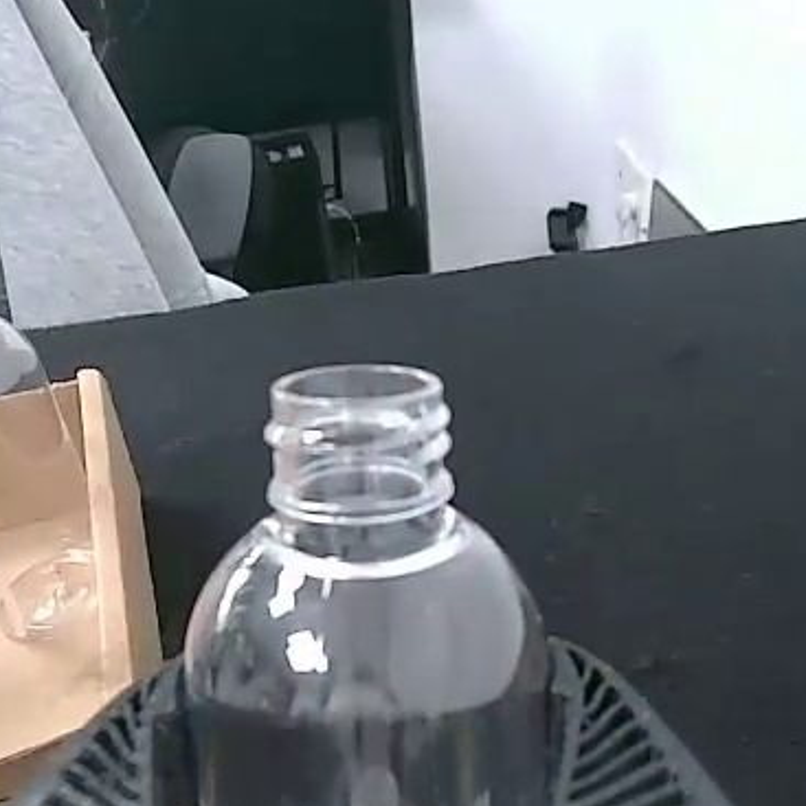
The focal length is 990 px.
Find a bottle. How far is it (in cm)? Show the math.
Location: (367, 659)
Endpoints: (189, 704), (545, 704)
Apparent size = 545 - 189 = 356 px
Real size ≈ 4.0 cm
Distance from the camera = focal length × real size / apparent size = 990 × 4.0 / 356 = 11.1 cm
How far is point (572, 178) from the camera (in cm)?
116.7
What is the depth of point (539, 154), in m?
1.192
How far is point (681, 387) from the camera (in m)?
0.340
